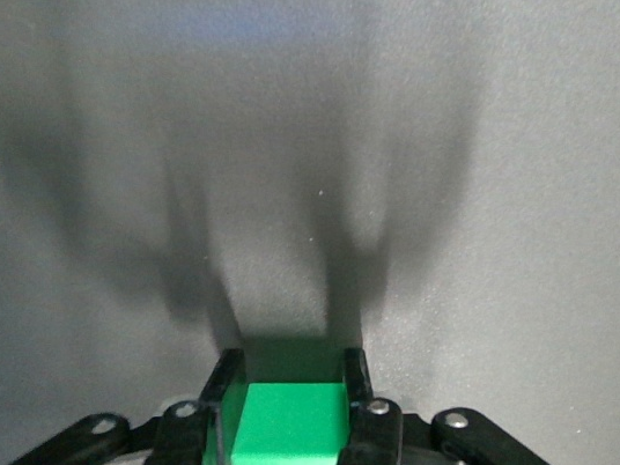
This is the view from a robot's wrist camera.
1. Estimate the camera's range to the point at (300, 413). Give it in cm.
Around 14.5cm.
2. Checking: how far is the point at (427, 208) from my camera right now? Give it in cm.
Roughly 13.8cm.
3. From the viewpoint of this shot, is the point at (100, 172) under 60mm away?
No
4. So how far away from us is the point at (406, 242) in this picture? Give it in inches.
Approximately 5.6in.
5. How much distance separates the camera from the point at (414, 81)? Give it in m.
Depth: 0.123m.
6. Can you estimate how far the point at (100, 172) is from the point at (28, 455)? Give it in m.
It comes to 0.077m.
